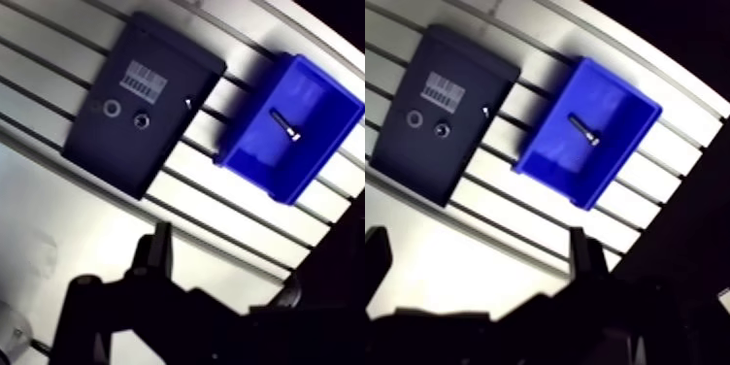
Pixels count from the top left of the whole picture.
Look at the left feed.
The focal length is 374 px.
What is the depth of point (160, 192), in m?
0.518
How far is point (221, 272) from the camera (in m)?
0.564
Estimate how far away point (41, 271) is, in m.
0.578
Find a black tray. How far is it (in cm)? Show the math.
Position in the image: (125, 160)
Edges: (95, 79), (184, 131)
Apparent span = √((184 − 95)² + (131 − 79)²) = 103 px
Actual span ≈ 12.9 cm
Distance from the camera = focal length × actual span ÷ apparent span = 374 × 12.9 ÷ 103 = 46.8 cm
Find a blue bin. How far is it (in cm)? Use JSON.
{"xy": [254, 160], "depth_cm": 48.4}
